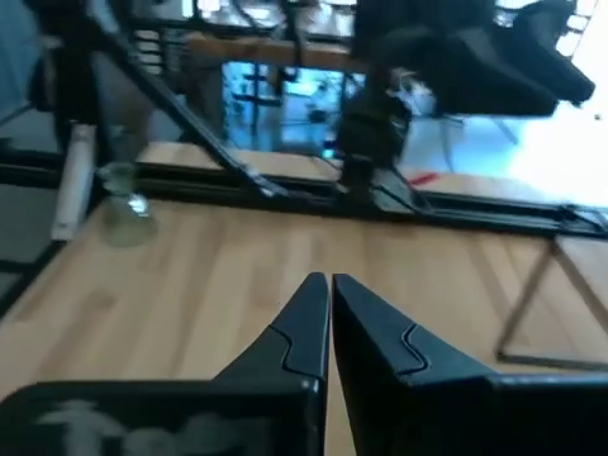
The lone holder at (123, 217) — depth (cm)?
51.6 cm
The surface at (174, 41) — depth (cm)?
150.2 cm
The surface at (511, 218) — depth (cm)?
60.9 cm
The surface at (337, 61) — depth (cm)?
146.4 cm
The surface at (286, 290) — depth (cm)?
47.3 cm
